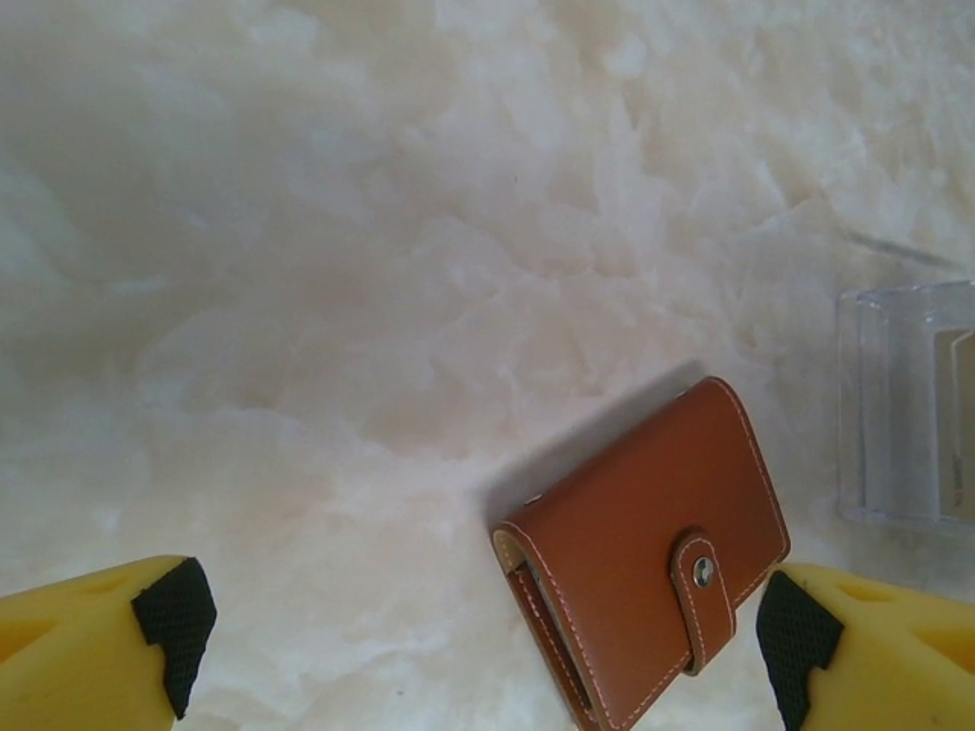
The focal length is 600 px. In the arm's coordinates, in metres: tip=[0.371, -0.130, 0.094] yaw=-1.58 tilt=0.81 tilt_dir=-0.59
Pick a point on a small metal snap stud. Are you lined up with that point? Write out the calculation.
Small metal snap stud: at (703, 571)
Where the gripper would land if lowered straight down: (336, 546)
Error right in the image: about 0.112 m
Error up in the image: about -0.010 m
Image right, in the arm's axes = (cos(yaw), sin(yaw)) = (cos(-1.58), sin(-1.58)) = (-0.009, -1.000)
Image up, in the arm's axes = (-sin(yaw), cos(yaw)) = (1.000, -0.009)
Move = error right * image right + error up * image up = 0.112 * (-0.009, -1.000) + (-0.010) * (1.000, -0.009) = (-0.011, -0.112) m
Goal = tip + move = (0.371, -0.130) + (-0.011, -0.112) = (0.360, -0.242) m
Length of the move = sqrt((-0.011)^2 + (-0.112)^2) = 0.113 m
Lined up (within 0.02 m)? 0.113 >= 0.02, so no
